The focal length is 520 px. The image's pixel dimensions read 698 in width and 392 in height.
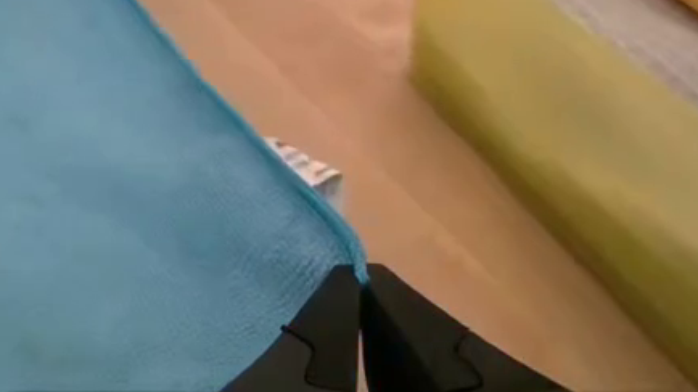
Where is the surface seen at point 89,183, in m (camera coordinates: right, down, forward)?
(-0.086, -0.004, 0.166)

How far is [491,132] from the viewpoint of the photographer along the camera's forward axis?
191mm

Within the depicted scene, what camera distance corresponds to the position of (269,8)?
0.246m

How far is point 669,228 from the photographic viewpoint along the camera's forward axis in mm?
144

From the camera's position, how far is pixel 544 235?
0.600 feet

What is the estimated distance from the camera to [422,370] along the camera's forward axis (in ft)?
0.217

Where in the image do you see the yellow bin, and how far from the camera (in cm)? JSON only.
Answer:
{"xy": [546, 163], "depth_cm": 17.4}

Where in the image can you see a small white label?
(304, 166)

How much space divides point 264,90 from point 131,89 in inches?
2.03

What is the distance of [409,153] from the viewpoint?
199mm

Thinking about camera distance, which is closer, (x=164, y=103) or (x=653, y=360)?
(x=653, y=360)

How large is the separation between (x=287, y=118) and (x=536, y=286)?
0.107 metres

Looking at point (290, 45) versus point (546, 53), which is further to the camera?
point (290, 45)

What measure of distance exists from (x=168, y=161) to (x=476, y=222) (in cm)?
10.8

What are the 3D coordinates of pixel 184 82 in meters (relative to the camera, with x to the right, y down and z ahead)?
(-0.064, -0.044, 0.197)

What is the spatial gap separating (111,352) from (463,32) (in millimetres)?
155

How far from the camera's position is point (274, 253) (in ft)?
0.500

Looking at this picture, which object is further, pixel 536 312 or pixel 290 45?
pixel 290 45

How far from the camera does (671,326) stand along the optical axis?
0.502ft
